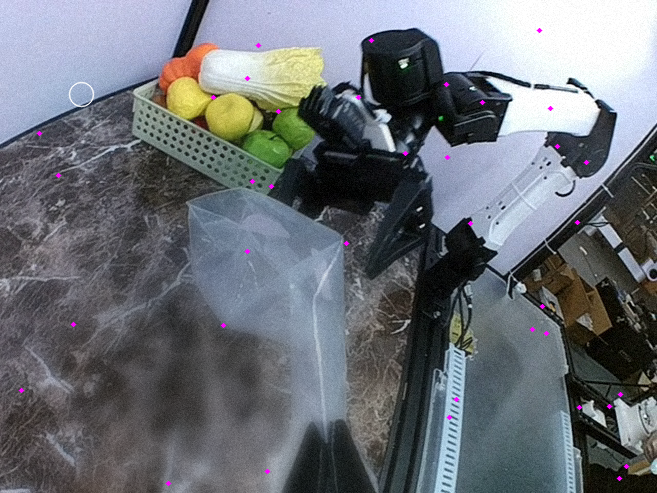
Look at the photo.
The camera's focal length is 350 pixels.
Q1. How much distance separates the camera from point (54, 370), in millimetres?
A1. 266

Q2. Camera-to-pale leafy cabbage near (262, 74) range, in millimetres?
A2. 484

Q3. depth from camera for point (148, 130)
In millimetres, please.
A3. 516

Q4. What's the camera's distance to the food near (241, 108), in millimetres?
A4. 482

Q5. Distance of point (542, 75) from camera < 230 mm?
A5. no

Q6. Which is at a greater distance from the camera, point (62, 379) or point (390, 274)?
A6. point (390, 274)

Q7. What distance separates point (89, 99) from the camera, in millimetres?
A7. 554

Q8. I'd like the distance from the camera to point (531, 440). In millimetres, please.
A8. 505

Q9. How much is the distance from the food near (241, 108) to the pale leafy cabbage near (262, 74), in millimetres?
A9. 63

